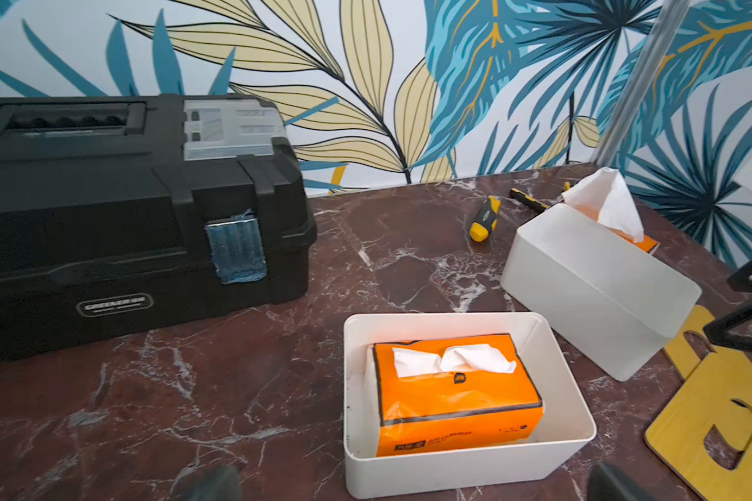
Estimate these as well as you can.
Query: If the camera rolled a full turn around its lens axis, which side of the image would the white plastic tissue box at [556, 279] be on, left or right? Answer in JSON.
Result: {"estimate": "right"}
Query: Would rotating the camera to the left push the white plastic tissue box at [556, 279] further from the centre of view? Answer in JSON.
Result: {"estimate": "yes"}
Query: Scanning the image from left to right, would you reach the orange pack at [476, 407] before or after the gripper? Answer in JSON.
Result: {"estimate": "after"}
